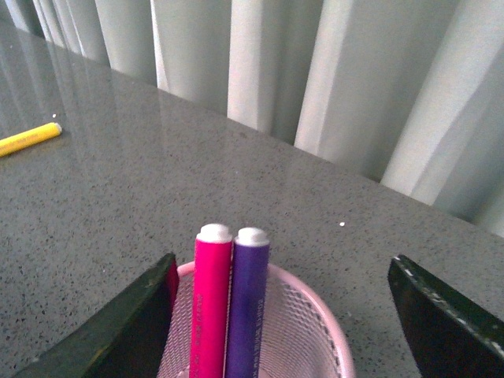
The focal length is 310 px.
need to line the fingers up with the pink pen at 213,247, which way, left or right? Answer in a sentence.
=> Measured against the claw, the pink pen at 213,247 lies left.
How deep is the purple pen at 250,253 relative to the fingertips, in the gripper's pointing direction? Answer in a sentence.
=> In the gripper's forward direction, the gap from the tips to the purple pen at 250,253 measures 0.7 inches.
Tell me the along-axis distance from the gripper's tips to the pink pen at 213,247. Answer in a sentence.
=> In the pointing direction, the distance still to close between the jaws and the pink pen at 213,247 is 0.7 inches.
